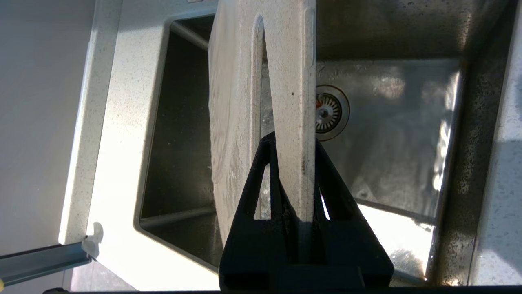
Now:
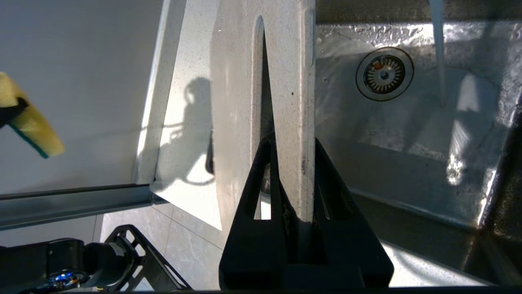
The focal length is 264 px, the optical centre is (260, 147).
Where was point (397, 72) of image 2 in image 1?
[335, 110]
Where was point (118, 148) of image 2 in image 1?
[39, 207]
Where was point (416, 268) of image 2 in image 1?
out of view
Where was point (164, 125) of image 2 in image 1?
[97, 177]
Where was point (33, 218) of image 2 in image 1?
out of view
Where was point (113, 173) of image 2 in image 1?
[34, 235]
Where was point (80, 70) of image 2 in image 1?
out of view
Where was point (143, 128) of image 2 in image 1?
[71, 182]
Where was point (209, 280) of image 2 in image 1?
out of view
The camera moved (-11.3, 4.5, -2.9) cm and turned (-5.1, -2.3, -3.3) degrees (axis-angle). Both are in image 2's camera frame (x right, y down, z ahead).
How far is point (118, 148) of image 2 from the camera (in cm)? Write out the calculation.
In image 1: (39, 207)
Lens distortion: small
Without the rotation = (39, 207) rotated by (5.1, 2.3, 3.3) degrees = (57, 169)
Disparity in x = 57 − 118 = -61 px
Pixels from centre = 57 − 260 = -203 px
Depth = (focal length × move right − pixels from centre × move ahead) / disparity = (264 × (-11.3) − (-203) × (-2.9)) / (-61) = (-2983.2 − 588.7) / (-61) = -3571.9 / (-61) = 58.6 cm
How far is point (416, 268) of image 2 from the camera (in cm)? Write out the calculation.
In image 1: out of view, so can't triangulate
Estimated depth ≈ 35.3 cm
